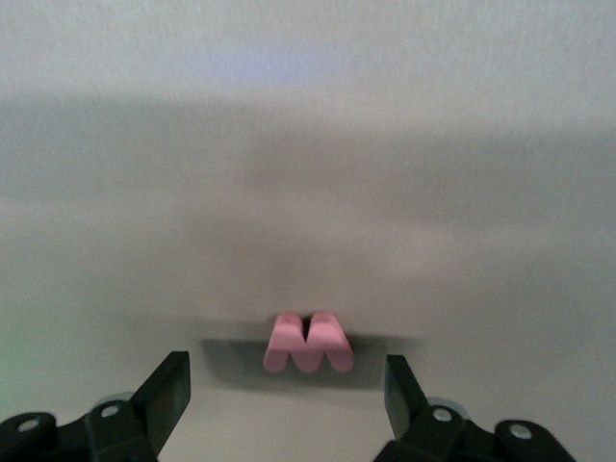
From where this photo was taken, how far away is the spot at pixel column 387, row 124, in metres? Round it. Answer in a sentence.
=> The spot at pixel column 387, row 124 is at a depth of 0.12 metres.
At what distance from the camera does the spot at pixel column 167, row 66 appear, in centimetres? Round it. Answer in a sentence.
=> The spot at pixel column 167, row 66 has a depth from the camera of 11 centimetres.
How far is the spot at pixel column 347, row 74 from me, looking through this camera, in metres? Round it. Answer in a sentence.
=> The spot at pixel column 347, row 74 sits 0.11 metres from the camera.
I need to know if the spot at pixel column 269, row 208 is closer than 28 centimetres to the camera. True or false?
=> true
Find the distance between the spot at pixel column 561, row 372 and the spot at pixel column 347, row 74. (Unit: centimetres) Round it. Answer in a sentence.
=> As the crow flies, the spot at pixel column 561, row 372 to the spot at pixel column 347, row 74 is 14 centimetres.
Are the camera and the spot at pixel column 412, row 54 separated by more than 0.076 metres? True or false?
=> true
